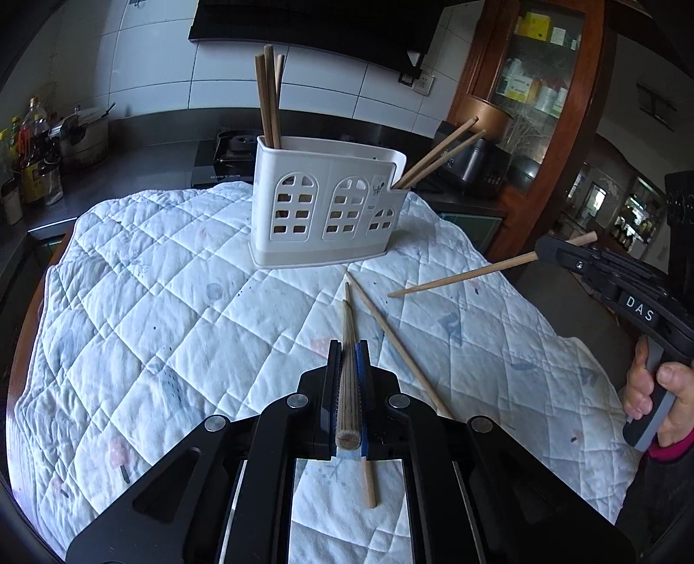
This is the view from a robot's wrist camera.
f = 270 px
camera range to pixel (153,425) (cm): 14.0
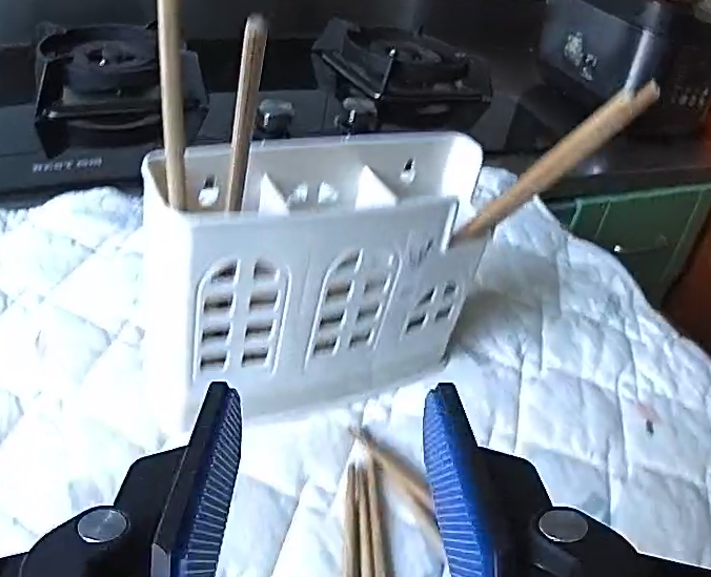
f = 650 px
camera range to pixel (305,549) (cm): 30.6
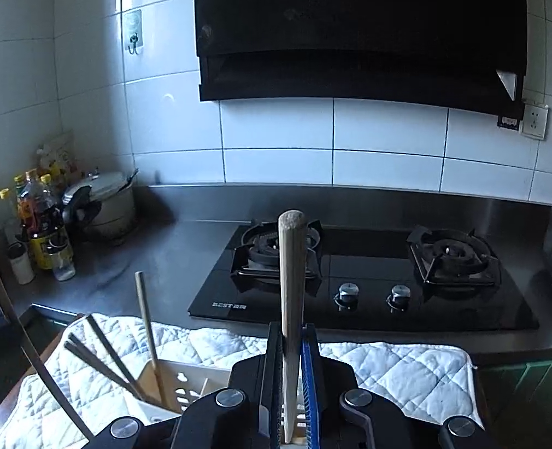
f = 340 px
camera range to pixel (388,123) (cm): 88.0
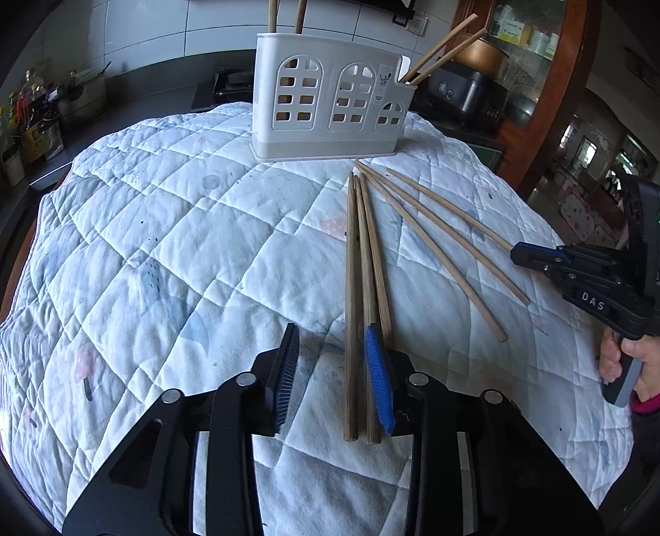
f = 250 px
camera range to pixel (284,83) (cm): 19.4
